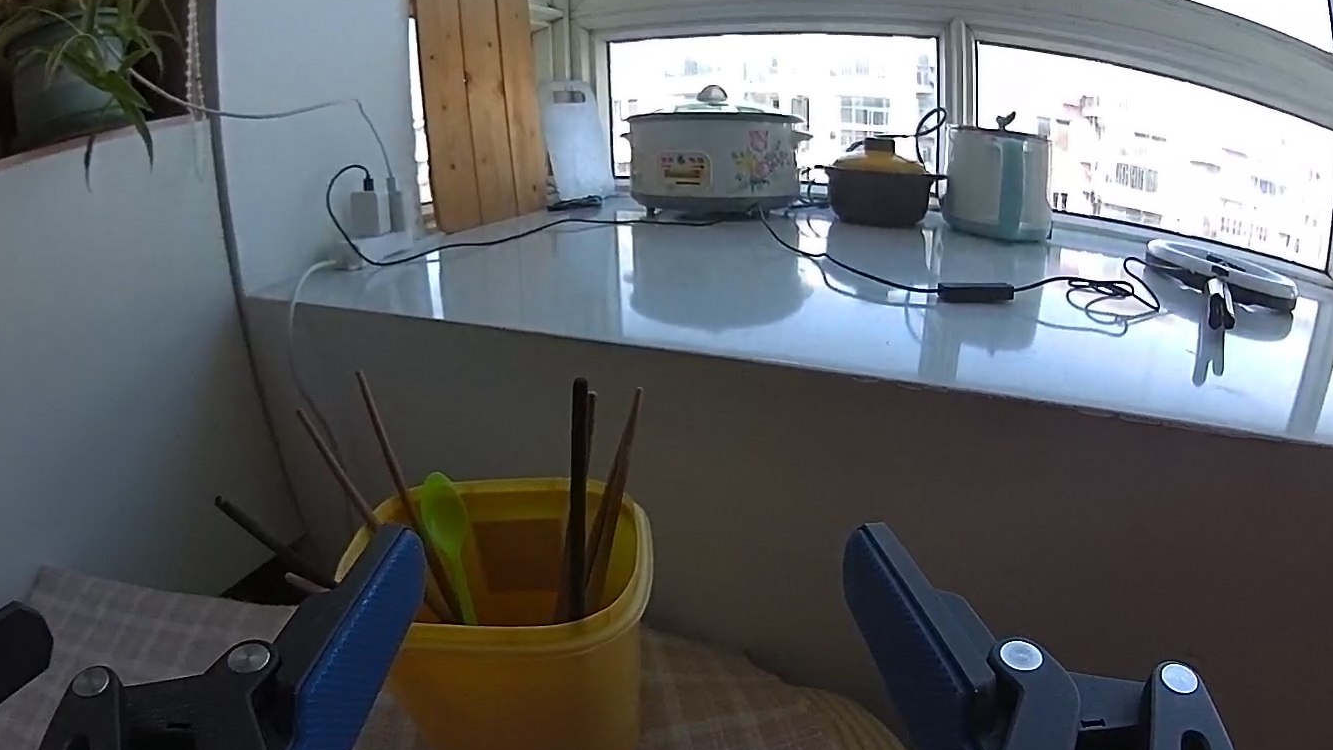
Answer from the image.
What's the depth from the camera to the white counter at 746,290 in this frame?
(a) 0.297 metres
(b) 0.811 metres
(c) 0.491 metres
c
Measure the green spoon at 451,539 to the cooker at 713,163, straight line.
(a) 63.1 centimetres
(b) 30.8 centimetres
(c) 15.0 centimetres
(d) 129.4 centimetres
a
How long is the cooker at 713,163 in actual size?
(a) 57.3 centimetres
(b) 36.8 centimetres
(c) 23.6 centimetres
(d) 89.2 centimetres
c
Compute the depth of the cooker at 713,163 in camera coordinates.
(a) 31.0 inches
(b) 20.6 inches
a
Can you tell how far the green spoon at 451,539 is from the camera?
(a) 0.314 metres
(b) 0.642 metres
a
